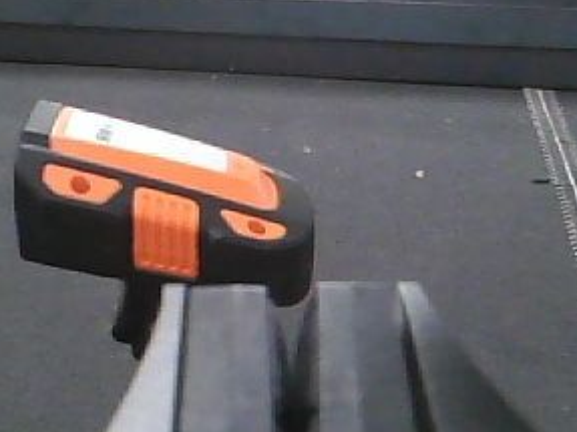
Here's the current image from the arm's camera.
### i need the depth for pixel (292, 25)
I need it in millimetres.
926mm

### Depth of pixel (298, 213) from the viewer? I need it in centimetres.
33.8cm

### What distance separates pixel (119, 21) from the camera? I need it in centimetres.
94.6cm

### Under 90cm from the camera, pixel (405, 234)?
yes

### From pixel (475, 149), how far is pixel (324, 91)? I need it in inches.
6.9in

